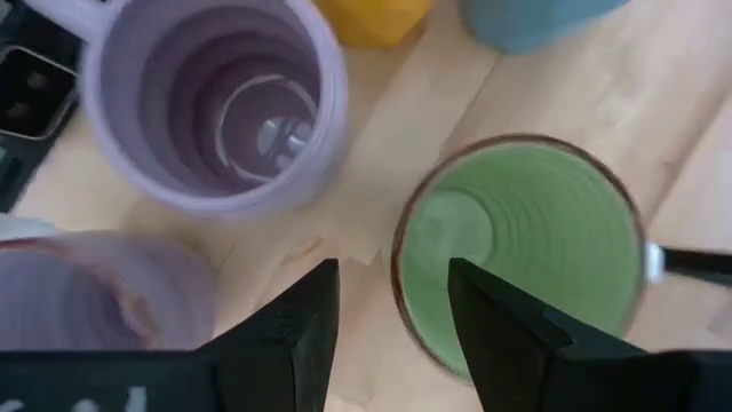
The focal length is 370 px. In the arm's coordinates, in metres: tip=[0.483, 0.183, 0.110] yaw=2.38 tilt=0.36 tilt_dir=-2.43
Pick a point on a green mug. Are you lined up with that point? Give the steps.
Green mug: pixel (486, 221)
Where the gripper would land: (373, 238)
Gap right in the image ≈ 0.065 m
Gap up in the image ≈ 0.010 m
Image right, in the arm's axes = (cos(yaw), sin(yaw)) = (cos(2.38), sin(2.38)) = (-0.724, 0.690)
Image up, in the arm's axes = (-sin(yaw), cos(yaw)) = (-0.690, -0.724)
Move = gap right · image right + gap up · image up = 0.065 · (-0.724, 0.690) + 0.010 · (-0.690, -0.724) = (-0.054, 0.038) m
Target = tip + move = (0.483, 0.183) + (-0.054, 0.038) = (0.429, 0.221) m
Distance to move = √((-0.054)² + 0.038²) = 0.066 m
Lined up (within 0.02 m)? 0.066 ≥ 0.02, so no
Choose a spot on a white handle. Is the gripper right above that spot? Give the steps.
White handle: pixel (82, 24)
Where the gripper would land: (373, 238)
Gap right in the image ≈ -0.101 m
Gap up in the image ≈ 0.079 m
Image right, in the arm's axes = (cos(yaw), sin(yaw)) = (cos(2.38), sin(2.38)) = (-0.724, 0.690)
Image up, in the arm's axes = (-sin(yaw), cos(yaw)) = (-0.690, -0.724)
Move = gap right · image right + gap up · image up = -0.101 · (-0.724, 0.690) + 0.079 · (-0.690, -0.724) = (0.019, -0.127) m
Target = tip + move = (0.483, 0.183) + (0.019, -0.127) = (0.502, 0.056) m
Distance to move = √(0.019² + (-0.127)²) = 0.128 m
Lined up (within 0.02 m)? 0.128 ≥ 0.02, so no
